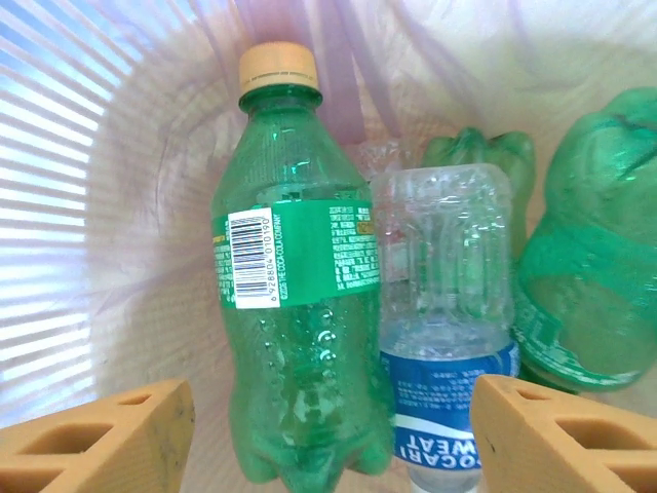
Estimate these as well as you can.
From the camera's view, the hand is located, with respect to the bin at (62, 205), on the right.
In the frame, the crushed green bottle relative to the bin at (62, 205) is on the right.
